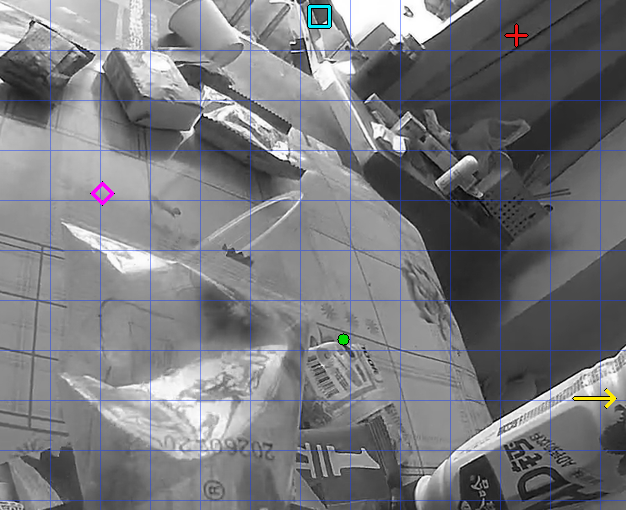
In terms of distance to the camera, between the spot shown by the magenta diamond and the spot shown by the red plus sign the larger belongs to the spot shown by the red plus sign.
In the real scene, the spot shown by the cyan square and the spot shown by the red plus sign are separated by 60.3 centimeters, point to point.
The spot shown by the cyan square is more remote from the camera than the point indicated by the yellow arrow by 126.9 centimeters.
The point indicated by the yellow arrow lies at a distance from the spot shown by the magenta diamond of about 29.5 centimeters.
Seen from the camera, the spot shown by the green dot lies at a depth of 36.5 centimeters.
